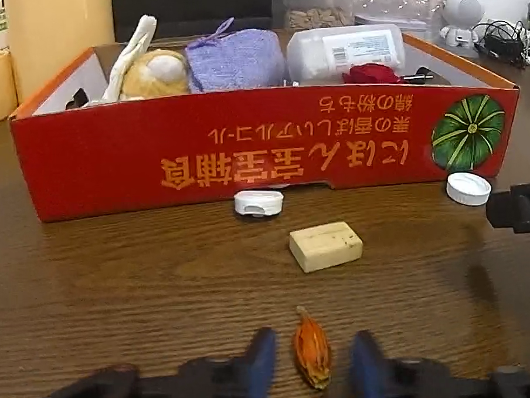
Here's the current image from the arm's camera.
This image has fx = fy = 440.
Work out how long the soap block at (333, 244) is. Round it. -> ~3 cm
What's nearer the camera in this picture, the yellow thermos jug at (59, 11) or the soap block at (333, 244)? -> the soap block
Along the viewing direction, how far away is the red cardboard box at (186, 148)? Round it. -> ~23 cm
